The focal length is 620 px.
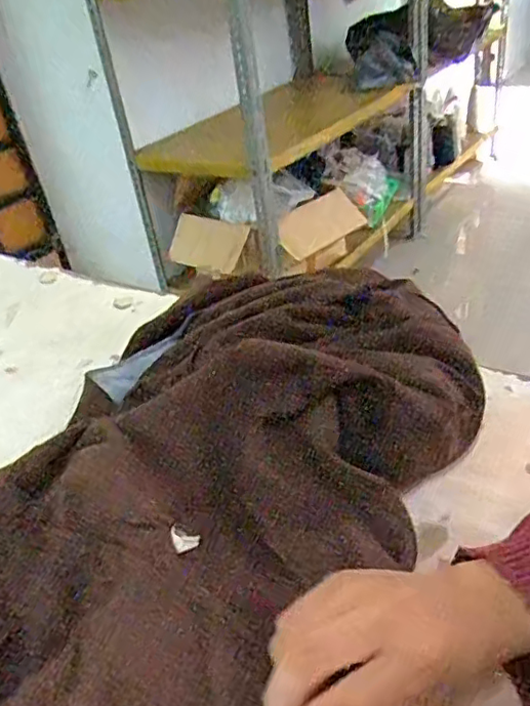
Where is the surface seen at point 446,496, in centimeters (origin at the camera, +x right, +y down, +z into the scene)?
(13.0, 10.3, 43.4)

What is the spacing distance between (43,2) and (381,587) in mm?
1887

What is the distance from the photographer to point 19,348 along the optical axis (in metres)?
0.711

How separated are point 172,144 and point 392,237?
0.941 metres

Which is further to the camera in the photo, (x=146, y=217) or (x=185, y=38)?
(x=146, y=217)

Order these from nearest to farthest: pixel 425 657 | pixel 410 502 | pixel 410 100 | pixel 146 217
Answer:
pixel 425 657 < pixel 410 502 < pixel 146 217 < pixel 410 100

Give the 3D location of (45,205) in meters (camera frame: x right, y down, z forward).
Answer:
(-0.757, -0.511, 2.168)

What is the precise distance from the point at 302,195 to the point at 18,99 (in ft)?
3.258

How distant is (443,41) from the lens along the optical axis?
241.6 cm

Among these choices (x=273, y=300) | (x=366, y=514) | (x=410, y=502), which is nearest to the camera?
(x=366, y=514)

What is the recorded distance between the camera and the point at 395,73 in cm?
204.4

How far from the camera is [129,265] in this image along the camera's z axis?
7.400 ft

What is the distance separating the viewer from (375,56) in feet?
6.775

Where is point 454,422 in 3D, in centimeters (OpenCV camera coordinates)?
(13.2, 4.8, 42.0)

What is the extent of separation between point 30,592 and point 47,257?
2.045 meters

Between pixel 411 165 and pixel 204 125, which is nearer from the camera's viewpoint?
pixel 204 125

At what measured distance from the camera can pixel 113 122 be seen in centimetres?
186.5

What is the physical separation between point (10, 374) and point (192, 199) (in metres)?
1.177

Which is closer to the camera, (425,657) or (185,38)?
(425,657)

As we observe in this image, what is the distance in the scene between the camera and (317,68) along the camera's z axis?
2174mm

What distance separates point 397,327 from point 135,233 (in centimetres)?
183.0

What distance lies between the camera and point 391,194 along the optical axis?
7.306ft

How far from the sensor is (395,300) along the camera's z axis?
0.482 m
